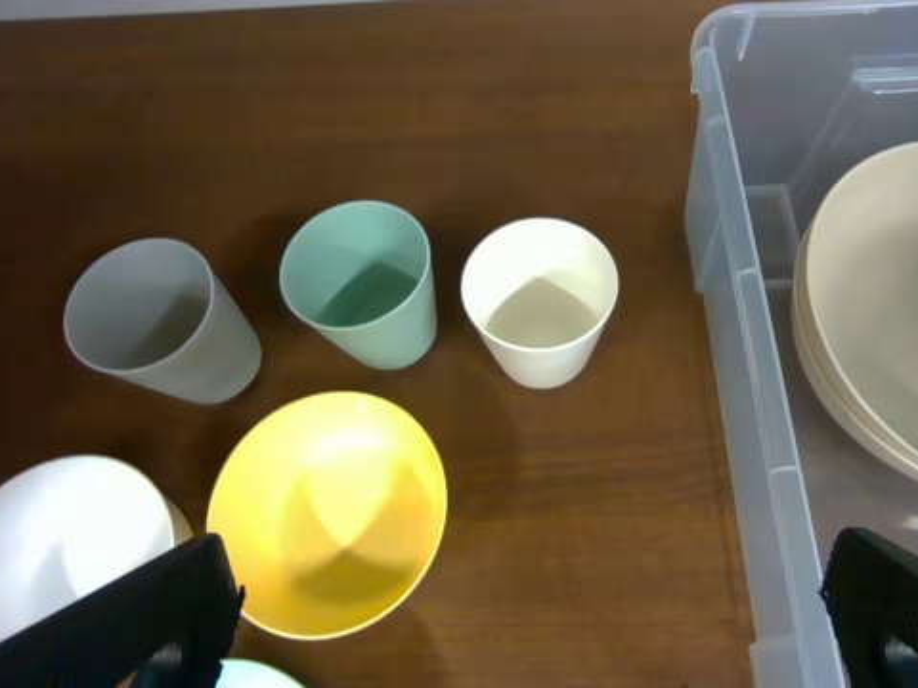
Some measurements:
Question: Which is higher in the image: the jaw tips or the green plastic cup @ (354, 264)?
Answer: The green plastic cup @ (354, 264) is higher in the image.

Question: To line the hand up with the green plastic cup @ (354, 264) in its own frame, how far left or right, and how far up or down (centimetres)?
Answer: Go 10.9 centimetres to the left and 4.7 centimetres down.

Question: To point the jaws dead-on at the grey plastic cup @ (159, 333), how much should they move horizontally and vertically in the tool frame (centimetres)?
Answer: Aligning the claw with the grey plastic cup @ (159, 333) in the tool frame takes 22.1 centimetres to the left and 8.0 centimetres down.

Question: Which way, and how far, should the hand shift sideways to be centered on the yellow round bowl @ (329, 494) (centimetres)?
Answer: That's 11.7 centimetres to the left.

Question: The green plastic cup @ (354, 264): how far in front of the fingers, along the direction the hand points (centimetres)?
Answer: That'd be 28.0 centimetres.

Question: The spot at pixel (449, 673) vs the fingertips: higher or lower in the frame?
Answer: In the frame, the spot at pixel (449, 673) appears lower than the fingertips.

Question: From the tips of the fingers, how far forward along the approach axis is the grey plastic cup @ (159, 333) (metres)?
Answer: 0.255 metres in the pointing direction.

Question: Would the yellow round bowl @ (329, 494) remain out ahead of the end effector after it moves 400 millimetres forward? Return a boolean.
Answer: False

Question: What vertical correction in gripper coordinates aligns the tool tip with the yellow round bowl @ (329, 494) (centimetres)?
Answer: It's 15.7 centimetres down.

